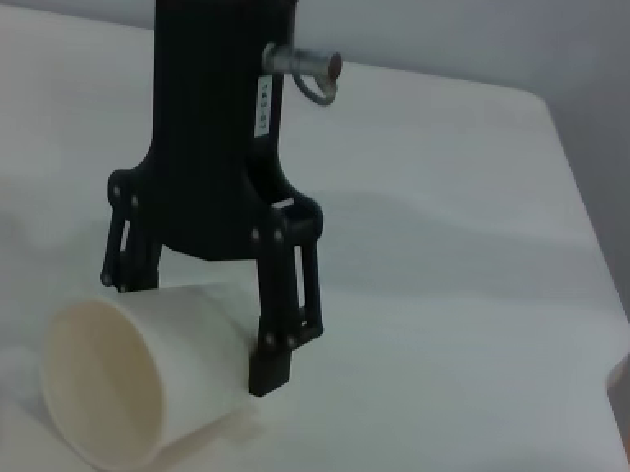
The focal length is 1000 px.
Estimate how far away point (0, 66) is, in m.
0.75
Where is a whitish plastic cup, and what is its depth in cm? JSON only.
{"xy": [140, 394], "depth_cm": 38.0}
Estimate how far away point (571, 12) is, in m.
0.81
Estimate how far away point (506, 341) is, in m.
0.51
